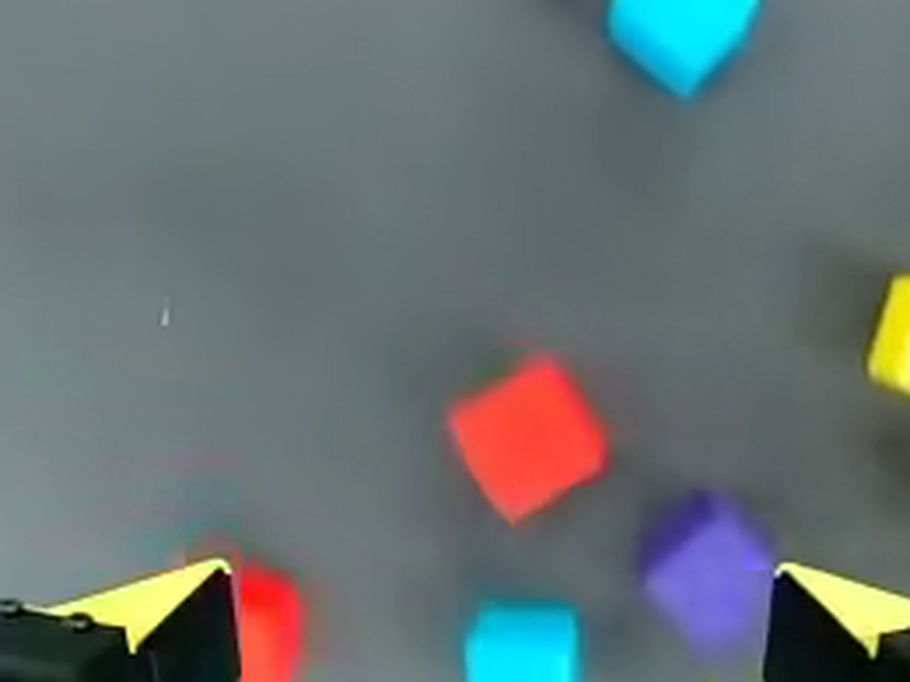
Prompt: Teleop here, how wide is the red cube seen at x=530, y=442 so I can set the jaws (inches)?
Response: 1.4

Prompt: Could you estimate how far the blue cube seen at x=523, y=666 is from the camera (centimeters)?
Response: 17.8

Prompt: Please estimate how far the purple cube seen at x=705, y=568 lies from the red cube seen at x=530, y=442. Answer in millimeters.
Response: 59

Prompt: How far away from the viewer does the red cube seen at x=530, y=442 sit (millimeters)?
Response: 193

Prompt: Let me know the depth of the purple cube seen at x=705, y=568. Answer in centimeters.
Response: 18.3

